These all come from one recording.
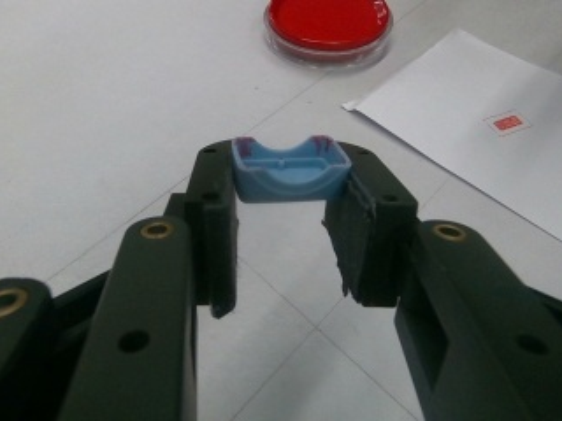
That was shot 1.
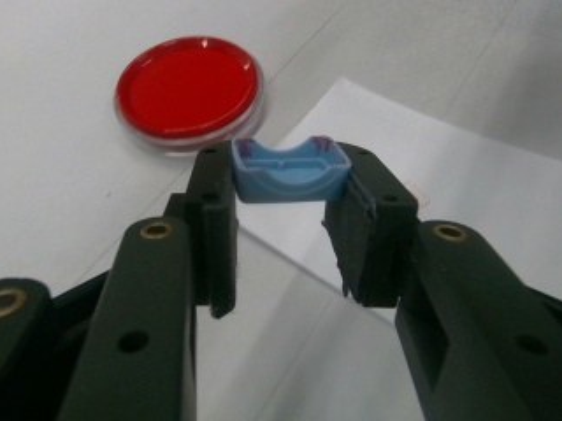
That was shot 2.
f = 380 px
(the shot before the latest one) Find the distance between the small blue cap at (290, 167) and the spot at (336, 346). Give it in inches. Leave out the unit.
3.5
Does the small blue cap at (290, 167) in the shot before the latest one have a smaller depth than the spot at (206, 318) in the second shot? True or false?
True.
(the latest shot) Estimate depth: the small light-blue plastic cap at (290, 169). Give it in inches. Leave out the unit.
3.1
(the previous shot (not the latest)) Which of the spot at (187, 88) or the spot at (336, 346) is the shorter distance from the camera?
spot at (336, 346)
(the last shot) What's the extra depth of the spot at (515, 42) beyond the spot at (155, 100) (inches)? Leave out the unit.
1.5
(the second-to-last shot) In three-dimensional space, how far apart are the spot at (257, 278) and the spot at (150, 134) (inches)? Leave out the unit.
4.0
